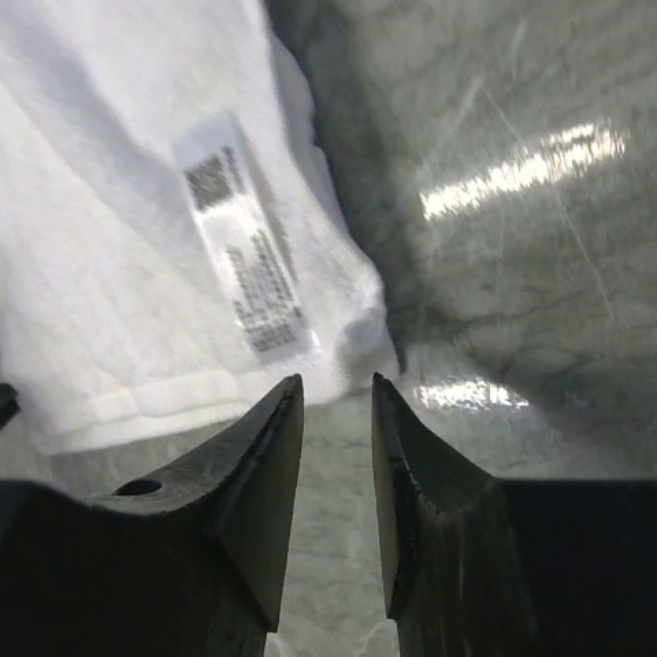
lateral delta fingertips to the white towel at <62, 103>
Left 11.9cm.
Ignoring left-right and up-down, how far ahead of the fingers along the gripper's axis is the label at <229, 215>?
~6.2cm.
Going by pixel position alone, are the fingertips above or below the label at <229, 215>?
Below.
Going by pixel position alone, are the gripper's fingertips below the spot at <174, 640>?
No.
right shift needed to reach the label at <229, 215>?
No.
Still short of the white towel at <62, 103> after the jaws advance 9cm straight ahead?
Yes.
